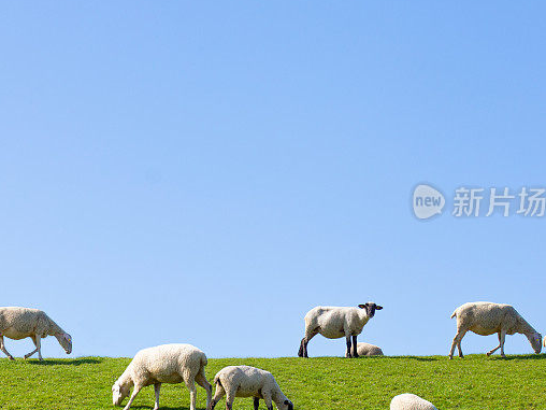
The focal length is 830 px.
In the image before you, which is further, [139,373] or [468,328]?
[468,328]

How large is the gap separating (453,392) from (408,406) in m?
8.80

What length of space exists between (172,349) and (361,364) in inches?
493

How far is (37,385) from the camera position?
3327cm

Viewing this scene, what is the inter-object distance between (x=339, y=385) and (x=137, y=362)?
29.8ft

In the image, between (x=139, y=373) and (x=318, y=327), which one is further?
(x=318, y=327)

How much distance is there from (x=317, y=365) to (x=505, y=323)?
1049cm

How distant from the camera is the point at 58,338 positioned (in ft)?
129

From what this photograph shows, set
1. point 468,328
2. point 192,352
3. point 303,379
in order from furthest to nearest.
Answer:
point 468,328
point 303,379
point 192,352

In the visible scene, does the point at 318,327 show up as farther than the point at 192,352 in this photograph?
Yes

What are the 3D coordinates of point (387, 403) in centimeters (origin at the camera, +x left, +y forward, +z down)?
(-434, 3178, 754)

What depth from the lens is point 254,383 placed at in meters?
27.6

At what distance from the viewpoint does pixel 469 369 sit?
123 feet

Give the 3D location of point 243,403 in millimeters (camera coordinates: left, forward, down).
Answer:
(1142, 31691, 7598)

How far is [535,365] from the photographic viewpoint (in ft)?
127

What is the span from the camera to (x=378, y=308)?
4203 cm

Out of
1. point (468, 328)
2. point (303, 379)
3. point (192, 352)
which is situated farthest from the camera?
point (468, 328)

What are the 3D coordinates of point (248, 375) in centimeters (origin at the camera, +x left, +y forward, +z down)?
(82, 2770, 570)

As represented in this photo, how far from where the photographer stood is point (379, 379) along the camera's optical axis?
35.3 m

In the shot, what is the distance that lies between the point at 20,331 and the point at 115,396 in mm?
9780

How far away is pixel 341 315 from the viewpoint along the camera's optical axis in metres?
42.6

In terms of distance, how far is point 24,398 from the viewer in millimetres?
31270

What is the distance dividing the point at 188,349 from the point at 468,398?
11513 millimetres
